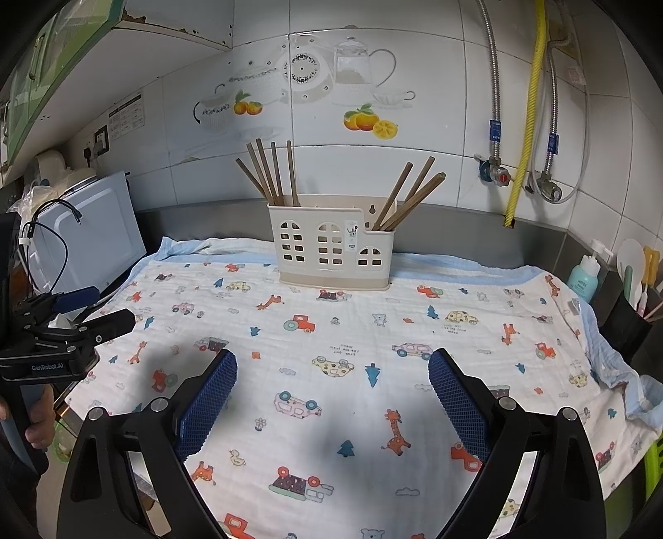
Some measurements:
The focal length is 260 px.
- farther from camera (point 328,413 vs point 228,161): point 228,161
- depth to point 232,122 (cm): 42.8
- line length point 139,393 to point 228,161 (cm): 47.4
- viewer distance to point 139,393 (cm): 24.5
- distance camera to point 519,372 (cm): 25.9
